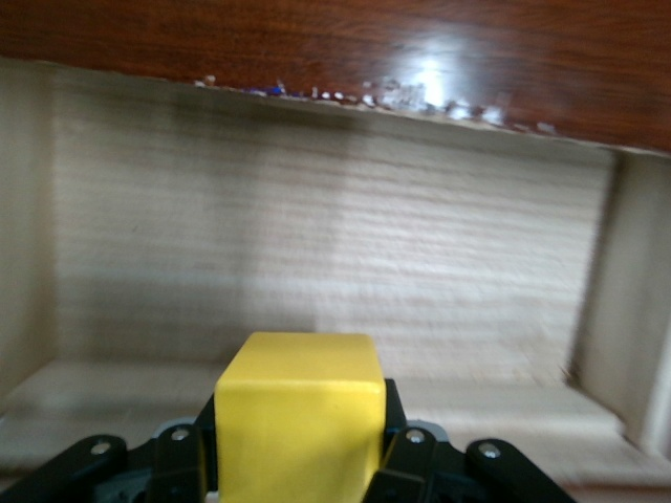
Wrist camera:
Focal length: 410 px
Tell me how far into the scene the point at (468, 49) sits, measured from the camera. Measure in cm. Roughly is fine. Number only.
13

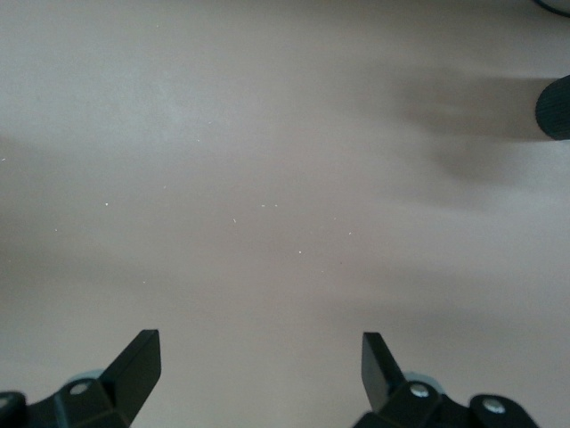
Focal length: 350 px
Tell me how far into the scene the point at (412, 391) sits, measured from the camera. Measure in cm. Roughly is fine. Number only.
10

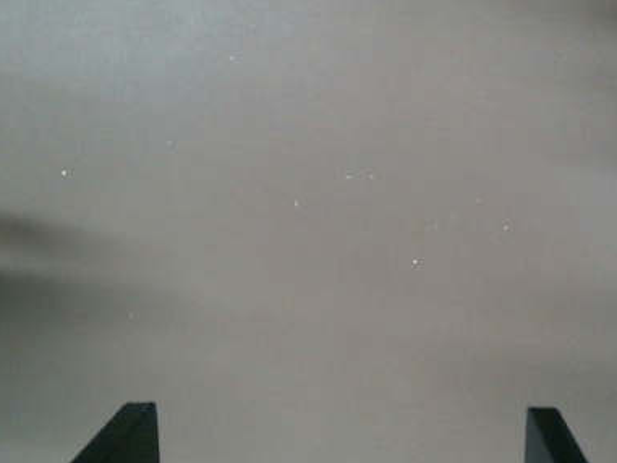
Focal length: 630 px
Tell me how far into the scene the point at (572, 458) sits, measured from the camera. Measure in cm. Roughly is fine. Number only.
12

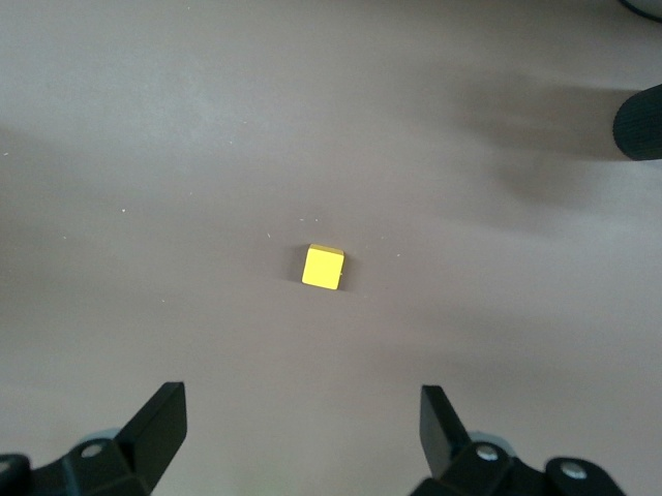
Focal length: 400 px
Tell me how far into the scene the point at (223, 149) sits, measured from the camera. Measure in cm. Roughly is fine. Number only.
57

